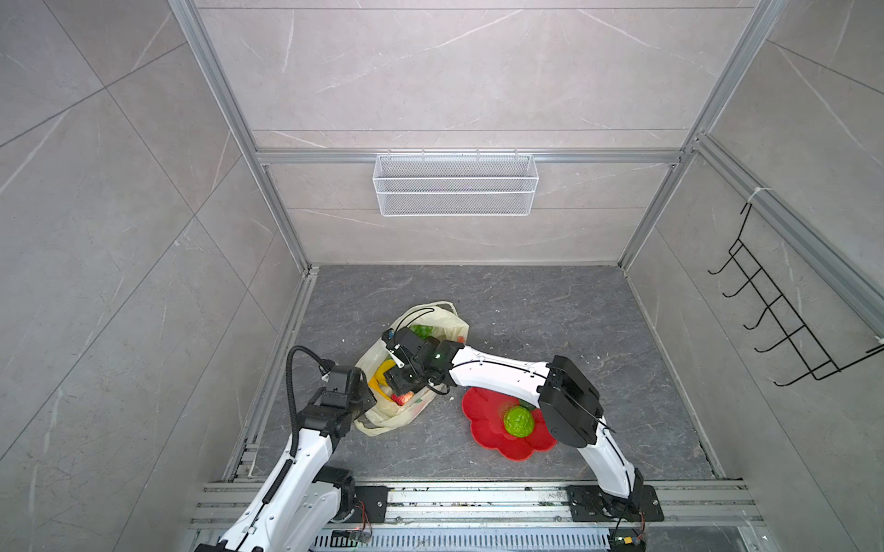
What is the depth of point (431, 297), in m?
1.138
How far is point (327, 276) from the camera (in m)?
1.203
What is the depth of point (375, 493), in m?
0.762
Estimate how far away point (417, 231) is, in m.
1.161
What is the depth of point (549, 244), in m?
1.211
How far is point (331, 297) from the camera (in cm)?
114.3
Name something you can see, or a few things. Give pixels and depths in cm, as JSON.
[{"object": "aluminium base rail", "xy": [405, 516], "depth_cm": 74.1}]
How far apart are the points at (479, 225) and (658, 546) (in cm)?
94.4
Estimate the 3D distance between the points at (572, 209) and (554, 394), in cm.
76.2
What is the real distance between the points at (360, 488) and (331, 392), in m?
0.287
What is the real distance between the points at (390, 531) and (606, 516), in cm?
46.9
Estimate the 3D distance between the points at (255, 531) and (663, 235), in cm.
124.3
